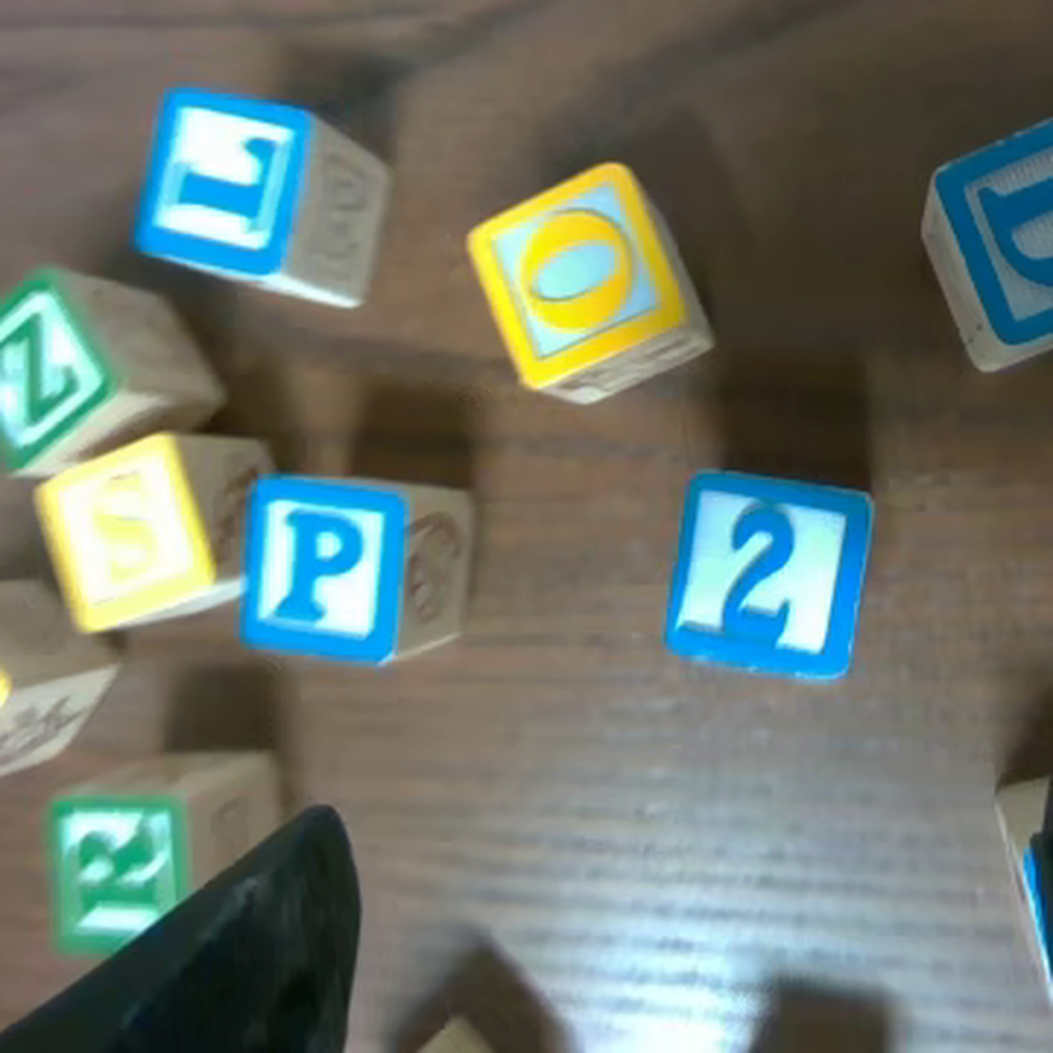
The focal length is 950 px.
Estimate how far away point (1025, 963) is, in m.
0.174
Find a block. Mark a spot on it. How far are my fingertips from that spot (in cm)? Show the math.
Where the fingertips would meet: at (666, 871), depth: about 9.5 cm
Block: at (592, 293), depth: about 15.6 cm
Ahead = object depth - fingertip depth = 15.6 - 9.5 = 6.1 cm
Right of the fingertips: about -1.2 cm
Down from the fingertips: about -7.2 cm
Distance = sqrt(ahead^2 + right^2 + down^2) = sqrt(6.1^2 + (-1.2)^2 + (-7.2)^2) = 9.5 cm
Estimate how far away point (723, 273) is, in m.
0.182
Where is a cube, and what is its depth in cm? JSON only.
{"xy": [1051, 232], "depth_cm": 14.1}
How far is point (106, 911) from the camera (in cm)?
17.7
